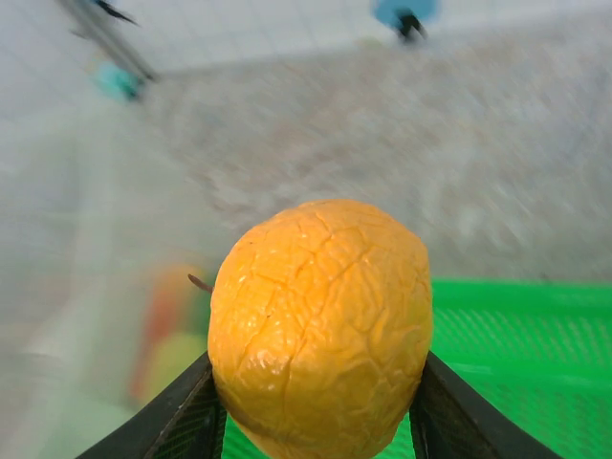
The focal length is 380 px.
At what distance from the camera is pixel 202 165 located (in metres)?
0.56

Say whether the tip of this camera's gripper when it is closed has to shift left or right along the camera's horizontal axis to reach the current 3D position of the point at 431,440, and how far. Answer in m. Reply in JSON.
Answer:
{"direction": "right", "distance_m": 0.025}

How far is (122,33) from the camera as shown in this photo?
2.399ft

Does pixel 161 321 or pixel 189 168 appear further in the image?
pixel 189 168

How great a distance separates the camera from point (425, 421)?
0.273ft

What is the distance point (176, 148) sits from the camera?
0.61 meters

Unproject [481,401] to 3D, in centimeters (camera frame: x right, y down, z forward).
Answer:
(3.0, 3.0, 6.5)

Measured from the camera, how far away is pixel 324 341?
73 mm

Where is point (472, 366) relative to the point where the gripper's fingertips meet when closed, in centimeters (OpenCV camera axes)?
(12.6, 7.2, 19.6)

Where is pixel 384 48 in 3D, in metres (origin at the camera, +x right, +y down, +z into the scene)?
(0.107, -0.258, 0.527)

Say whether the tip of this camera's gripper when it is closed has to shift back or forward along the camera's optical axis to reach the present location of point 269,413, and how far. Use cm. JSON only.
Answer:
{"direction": "back", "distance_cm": 1.9}

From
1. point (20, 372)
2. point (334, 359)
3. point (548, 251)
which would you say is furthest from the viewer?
point (20, 372)

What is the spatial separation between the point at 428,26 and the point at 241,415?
0.57 metres

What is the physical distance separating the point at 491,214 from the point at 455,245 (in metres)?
0.04

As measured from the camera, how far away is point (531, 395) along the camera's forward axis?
0.27m

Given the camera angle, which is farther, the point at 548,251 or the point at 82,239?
the point at 82,239

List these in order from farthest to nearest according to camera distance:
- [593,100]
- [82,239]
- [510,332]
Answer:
[82,239] > [593,100] > [510,332]

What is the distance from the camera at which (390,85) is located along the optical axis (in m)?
0.48

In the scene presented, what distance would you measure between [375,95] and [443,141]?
0.13m

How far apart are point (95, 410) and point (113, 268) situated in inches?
7.44

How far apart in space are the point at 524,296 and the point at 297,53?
1.783 ft

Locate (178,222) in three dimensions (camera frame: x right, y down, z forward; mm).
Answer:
(-183, -11, 521)

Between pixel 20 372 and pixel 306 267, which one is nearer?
pixel 306 267

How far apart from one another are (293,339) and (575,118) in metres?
0.41

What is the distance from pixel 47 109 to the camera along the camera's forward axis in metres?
0.67

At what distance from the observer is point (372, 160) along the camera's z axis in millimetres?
438

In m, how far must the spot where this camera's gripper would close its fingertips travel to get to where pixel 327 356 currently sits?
0.02
